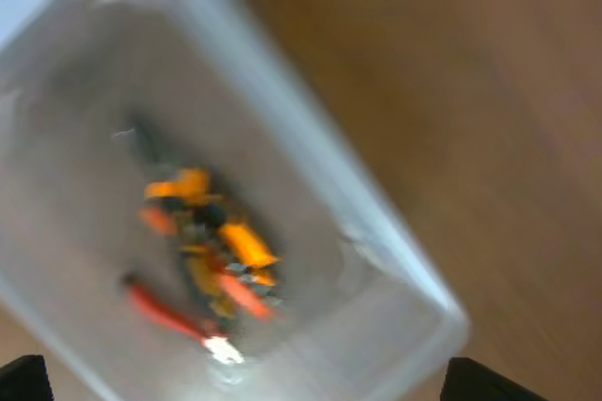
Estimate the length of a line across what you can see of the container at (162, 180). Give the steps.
Real span ≈ 28.4 cm
Edge pixels: (25, 325), (279, 58)
Span in the image = √((279 - 25)² + (325 - 58)²) = 369 px
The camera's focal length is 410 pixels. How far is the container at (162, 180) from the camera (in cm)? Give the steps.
Distance from the camera = focal length · real span / span in the image = 410 · 28.4 / 369 = 31.6 cm
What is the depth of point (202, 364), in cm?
33.8
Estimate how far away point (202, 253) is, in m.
0.297
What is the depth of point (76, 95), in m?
0.292
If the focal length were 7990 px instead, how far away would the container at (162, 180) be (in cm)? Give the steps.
Distance from the camera = focal length · real span / span in the image = 7990 · 28.4 / 369 = 614.9 cm
